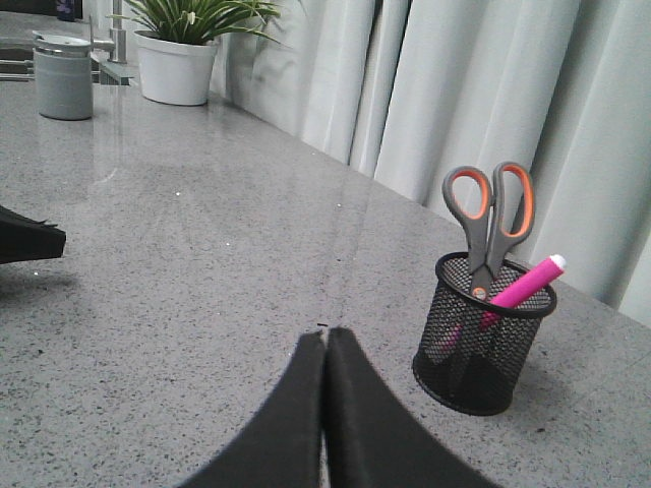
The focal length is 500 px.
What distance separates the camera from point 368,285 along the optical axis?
0.508 metres

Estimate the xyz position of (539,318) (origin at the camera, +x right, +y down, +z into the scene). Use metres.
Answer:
(0.142, 0.058, 0.339)

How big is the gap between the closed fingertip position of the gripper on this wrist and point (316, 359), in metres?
0.023

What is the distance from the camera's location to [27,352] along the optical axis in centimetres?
34.3

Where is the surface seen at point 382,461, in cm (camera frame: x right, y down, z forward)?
(0.7, 3.0, 6.5)

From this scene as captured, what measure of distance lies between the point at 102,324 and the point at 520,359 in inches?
12.29

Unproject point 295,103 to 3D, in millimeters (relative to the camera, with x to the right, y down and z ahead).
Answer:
(-71, -274, 1050)

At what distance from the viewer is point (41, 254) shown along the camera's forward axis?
15.79 inches

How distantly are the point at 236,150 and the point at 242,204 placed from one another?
225 mm

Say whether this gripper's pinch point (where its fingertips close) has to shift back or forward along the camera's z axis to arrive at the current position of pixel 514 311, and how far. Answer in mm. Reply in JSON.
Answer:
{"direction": "forward", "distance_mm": 213}

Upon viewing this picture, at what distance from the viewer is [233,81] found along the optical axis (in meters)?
1.228

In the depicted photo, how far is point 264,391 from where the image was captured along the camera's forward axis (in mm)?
349

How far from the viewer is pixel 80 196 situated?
0.579 m

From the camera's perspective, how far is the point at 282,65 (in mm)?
1064

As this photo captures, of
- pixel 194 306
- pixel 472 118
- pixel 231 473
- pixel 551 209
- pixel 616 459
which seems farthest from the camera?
pixel 472 118

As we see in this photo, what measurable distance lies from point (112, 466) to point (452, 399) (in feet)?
0.745

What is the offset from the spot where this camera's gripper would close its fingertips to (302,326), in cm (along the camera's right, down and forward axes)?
(-2.4, 4.8, 30.8)

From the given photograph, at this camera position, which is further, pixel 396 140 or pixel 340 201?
pixel 396 140

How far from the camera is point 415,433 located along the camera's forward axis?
0.237 ft

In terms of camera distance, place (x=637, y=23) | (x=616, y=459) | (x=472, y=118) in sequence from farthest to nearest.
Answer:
(x=472, y=118)
(x=637, y=23)
(x=616, y=459)

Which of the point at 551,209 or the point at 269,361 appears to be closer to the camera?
the point at 269,361

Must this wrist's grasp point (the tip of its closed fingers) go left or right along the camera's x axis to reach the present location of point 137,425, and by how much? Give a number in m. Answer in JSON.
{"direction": "left", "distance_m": 0.117}

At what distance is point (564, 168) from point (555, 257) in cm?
31.3

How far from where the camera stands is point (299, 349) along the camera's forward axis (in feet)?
0.338

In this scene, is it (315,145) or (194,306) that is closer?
(194,306)

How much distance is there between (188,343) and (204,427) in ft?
0.274

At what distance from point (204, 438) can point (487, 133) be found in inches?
21.47
